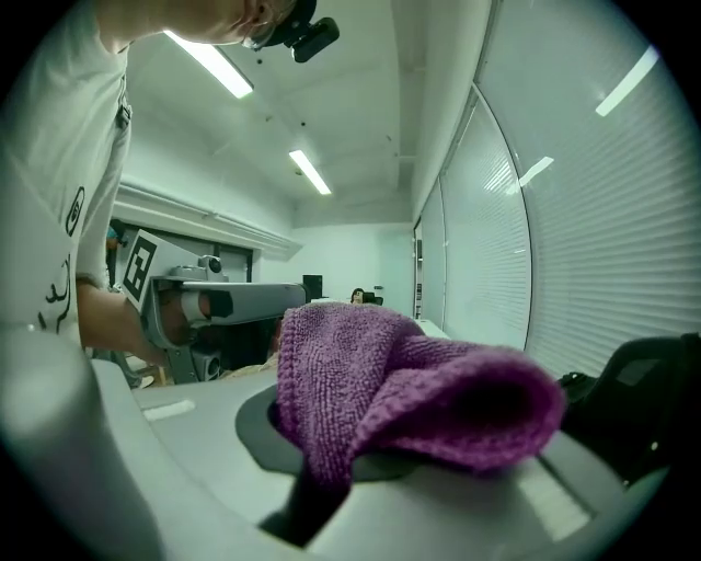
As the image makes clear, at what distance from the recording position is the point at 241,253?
3.336 m

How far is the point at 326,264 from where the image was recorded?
406.9cm

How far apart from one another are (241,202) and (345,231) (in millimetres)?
2405

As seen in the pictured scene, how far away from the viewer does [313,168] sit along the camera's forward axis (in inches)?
87.77

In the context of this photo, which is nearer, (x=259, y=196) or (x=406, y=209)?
(x=259, y=196)

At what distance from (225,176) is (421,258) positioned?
13.543 ft

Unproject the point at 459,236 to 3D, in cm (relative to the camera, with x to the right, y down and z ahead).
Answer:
(98.1, -33.4, 125.3)

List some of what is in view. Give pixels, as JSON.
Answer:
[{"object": "cloth", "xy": [405, 393]}]

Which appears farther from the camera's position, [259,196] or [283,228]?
[283,228]

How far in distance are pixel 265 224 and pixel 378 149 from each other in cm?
276.5

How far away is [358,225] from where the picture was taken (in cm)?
396.0

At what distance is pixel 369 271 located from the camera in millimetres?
3821

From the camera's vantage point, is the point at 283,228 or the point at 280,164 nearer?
the point at 280,164

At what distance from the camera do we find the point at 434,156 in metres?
1.584

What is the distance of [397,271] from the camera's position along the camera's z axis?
144.98 inches

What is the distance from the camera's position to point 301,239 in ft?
14.067

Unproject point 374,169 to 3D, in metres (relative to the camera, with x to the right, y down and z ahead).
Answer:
(0.574, -2.207, 3.094)

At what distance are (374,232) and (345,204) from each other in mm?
1076
